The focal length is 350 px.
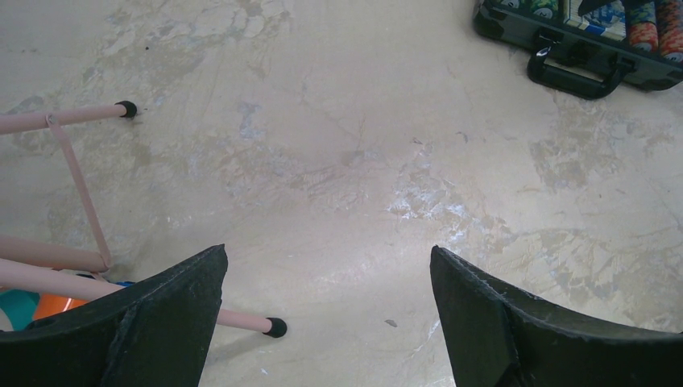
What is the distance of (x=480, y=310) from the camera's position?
0.10 m

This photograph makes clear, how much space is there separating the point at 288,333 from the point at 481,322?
1.056ft

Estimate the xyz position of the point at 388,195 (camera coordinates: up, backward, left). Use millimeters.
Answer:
(1, -444, -53)

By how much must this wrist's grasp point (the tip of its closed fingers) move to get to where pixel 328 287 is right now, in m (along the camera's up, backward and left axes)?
(-0.080, -0.250, 0.014)

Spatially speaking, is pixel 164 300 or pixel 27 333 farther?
pixel 164 300

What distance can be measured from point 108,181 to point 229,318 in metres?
0.24

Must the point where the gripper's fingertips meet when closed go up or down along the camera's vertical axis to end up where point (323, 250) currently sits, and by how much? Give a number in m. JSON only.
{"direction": "down", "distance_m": 0.039}

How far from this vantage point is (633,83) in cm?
54.4

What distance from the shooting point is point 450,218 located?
445 millimetres

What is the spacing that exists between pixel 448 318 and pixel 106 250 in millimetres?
353

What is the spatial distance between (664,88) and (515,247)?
37.6 centimetres

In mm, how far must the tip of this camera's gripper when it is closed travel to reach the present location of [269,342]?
271

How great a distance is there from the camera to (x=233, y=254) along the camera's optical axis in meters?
0.40

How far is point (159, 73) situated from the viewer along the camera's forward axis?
0.46 meters

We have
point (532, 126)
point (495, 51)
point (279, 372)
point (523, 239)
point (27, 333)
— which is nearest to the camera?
point (27, 333)

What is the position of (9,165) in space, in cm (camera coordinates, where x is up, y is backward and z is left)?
(3.6, -39.4, 38.8)

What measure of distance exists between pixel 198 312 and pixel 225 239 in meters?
0.30

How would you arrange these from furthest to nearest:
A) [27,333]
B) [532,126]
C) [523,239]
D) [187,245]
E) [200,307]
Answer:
[532,126] → [523,239] → [187,245] → [200,307] → [27,333]

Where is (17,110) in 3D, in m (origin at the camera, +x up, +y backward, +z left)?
(0.104, -0.415, 0.399)

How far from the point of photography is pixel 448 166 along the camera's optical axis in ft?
1.54

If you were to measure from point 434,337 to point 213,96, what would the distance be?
1.342 feet

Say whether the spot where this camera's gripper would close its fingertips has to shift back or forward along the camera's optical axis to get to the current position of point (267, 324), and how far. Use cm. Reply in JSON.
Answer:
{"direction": "forward", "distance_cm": 20.0}

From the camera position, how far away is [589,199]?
482mm

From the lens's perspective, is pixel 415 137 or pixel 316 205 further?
pixel 415 137

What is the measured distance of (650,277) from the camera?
17.96 inches

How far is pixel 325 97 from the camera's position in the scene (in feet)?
1.57

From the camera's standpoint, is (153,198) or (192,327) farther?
(153,198)
